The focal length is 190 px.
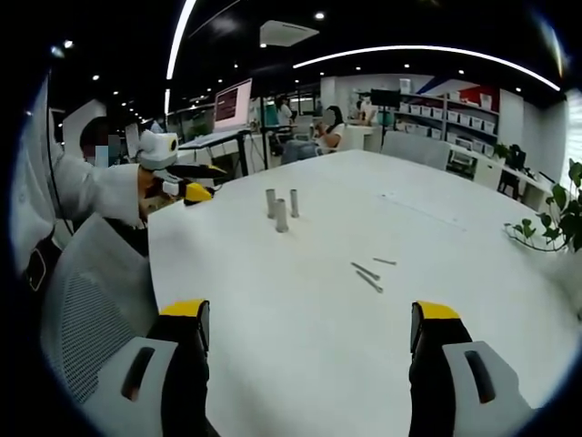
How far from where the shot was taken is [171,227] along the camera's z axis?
1.365ft

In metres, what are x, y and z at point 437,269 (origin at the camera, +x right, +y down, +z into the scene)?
(0.233, 0.083, 0.262)

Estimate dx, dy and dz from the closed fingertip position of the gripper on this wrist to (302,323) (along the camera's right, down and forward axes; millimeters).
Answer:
(-3, 63, 84)

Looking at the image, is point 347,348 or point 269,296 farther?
point 269,296

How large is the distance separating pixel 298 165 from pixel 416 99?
519.4 cm

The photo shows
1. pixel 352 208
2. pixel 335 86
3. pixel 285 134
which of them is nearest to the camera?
pixel 352 208

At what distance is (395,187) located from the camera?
582mm

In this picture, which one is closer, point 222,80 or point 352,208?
point 352,208

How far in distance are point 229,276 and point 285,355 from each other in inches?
6.16

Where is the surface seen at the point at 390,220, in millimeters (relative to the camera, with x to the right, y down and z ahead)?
(200, 1, 404)

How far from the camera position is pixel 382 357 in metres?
0.159

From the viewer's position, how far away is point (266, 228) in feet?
1.311

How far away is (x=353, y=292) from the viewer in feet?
0.809

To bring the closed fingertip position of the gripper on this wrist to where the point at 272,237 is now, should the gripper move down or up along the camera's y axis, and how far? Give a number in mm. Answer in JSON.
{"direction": "up", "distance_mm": 29}

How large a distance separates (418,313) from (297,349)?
0.167m

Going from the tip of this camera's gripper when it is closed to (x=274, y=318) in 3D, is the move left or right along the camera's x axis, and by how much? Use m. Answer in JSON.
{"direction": "left", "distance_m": 0.039}

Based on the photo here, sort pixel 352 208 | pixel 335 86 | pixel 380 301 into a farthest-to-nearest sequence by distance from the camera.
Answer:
pixel 335 86
pixel 352 208
pixel 380 301

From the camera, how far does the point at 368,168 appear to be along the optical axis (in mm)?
762

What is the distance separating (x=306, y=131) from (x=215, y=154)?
5.619 ft

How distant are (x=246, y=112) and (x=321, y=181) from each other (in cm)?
46.7

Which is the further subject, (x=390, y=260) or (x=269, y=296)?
(x=390, y=260)

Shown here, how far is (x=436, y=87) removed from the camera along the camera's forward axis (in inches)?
131.38

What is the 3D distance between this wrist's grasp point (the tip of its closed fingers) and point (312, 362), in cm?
9.8

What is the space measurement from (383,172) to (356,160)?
0.212m

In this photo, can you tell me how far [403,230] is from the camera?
36.6 centimetres

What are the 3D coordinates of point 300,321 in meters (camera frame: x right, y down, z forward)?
(-0.002, 0.124, 0.212)

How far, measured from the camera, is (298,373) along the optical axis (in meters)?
0.153
